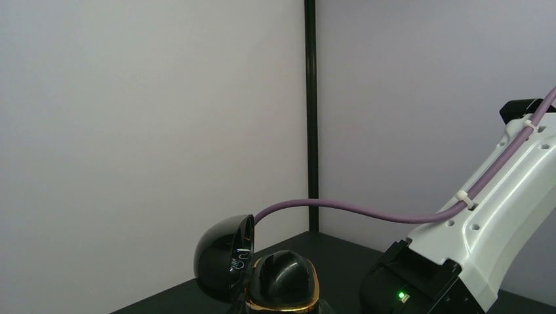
the depth at pixel (482, 44) in cm? 67
Pixel (311, 121) — depth in cm? 105
How far does the camera sit from pixel (320, 101) in cm? 104
How much extra distance from the camera does pixel (247, 165) have compared with pixel (424, 236) in cm? 64
Between pixel (168, 172) and pixel (500, 220), which is at greater depth? pixel (168, 172)
